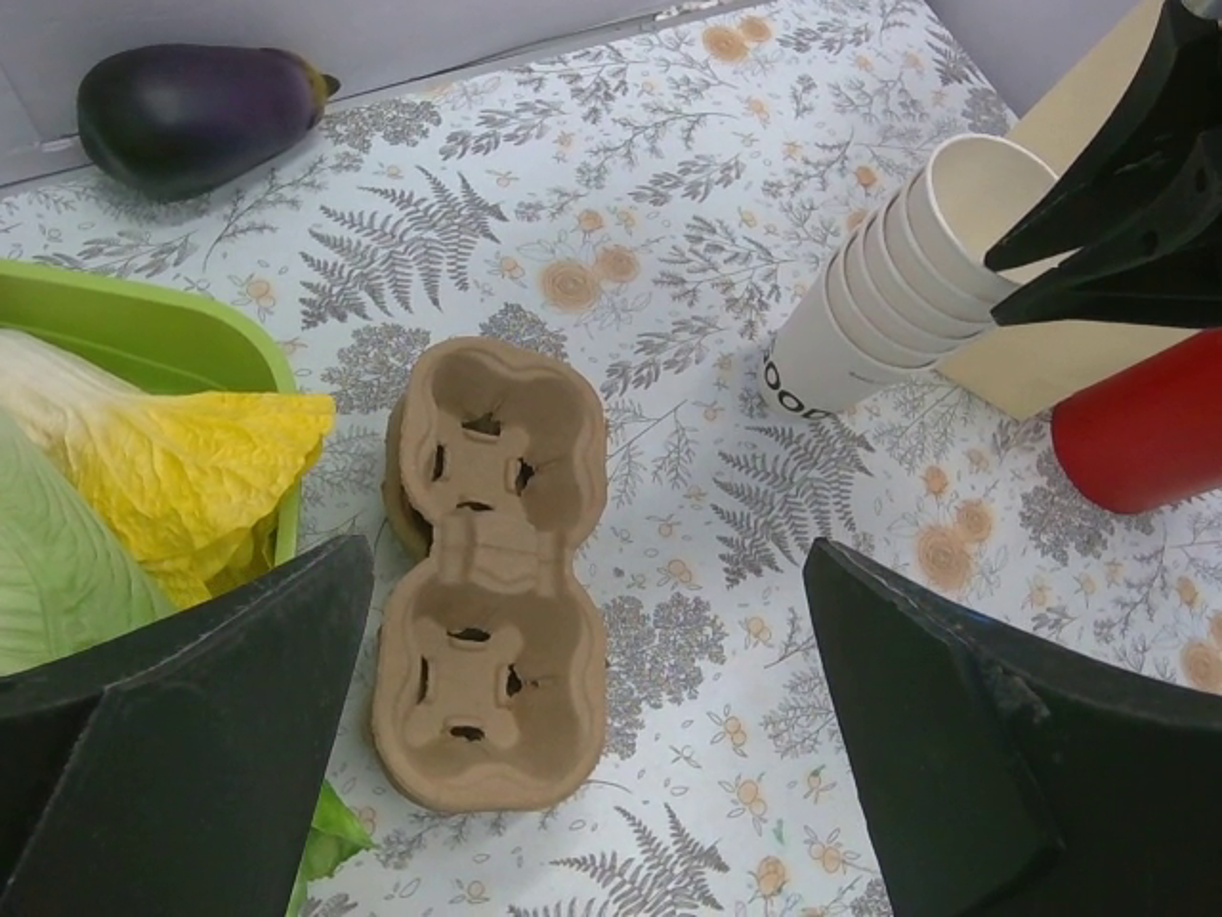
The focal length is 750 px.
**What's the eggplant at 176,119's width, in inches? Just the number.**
3.1

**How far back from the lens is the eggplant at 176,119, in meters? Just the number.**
0.401

